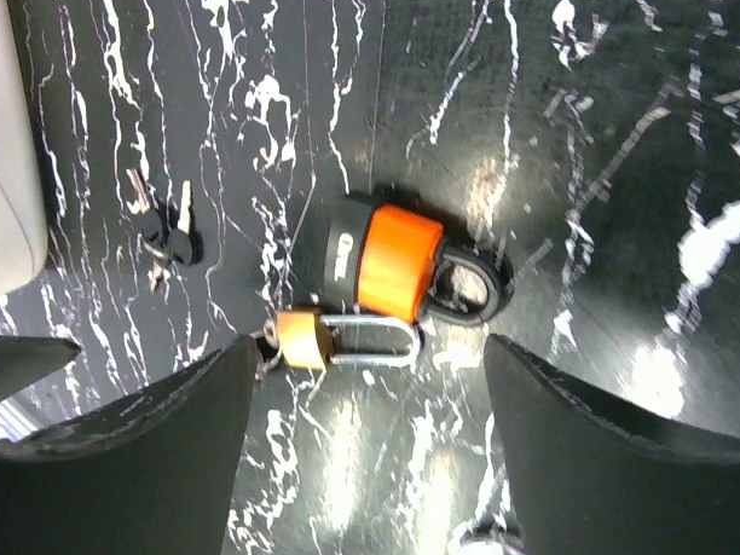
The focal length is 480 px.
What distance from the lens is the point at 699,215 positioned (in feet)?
0.460

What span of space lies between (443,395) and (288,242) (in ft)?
0.355

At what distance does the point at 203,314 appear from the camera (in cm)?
30.9

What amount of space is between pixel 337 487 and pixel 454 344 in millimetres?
133

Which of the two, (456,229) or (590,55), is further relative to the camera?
(456,229)

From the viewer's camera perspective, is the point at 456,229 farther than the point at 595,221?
Yes

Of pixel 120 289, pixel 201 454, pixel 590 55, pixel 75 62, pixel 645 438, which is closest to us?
pixel 645 438

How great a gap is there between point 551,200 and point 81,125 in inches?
12.76

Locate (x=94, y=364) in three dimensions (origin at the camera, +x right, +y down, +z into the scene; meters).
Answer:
(-0.253, 0.080, 0.435)

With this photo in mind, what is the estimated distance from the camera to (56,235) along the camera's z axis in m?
0.405

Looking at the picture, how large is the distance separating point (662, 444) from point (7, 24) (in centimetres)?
45.4

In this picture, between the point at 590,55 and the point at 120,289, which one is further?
the point at 120,289

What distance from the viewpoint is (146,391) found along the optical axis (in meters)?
0.103

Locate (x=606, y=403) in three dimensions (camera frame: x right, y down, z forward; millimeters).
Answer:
(46, 25, 92)

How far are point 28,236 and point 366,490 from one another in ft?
1.115

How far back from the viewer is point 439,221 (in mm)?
192

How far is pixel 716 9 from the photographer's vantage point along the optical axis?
12.6 centimetres

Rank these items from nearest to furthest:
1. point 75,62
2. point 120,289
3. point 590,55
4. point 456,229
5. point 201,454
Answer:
point 201,454
point 590,55
point 456,229
point 75,62
point 120,289

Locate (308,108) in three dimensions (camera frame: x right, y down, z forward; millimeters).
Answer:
(-27, -76, 214)

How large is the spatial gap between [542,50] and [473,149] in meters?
0.039

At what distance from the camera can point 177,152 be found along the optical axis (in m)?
0.278

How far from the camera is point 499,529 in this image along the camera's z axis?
216 millimetres

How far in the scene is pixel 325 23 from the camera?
0.197m
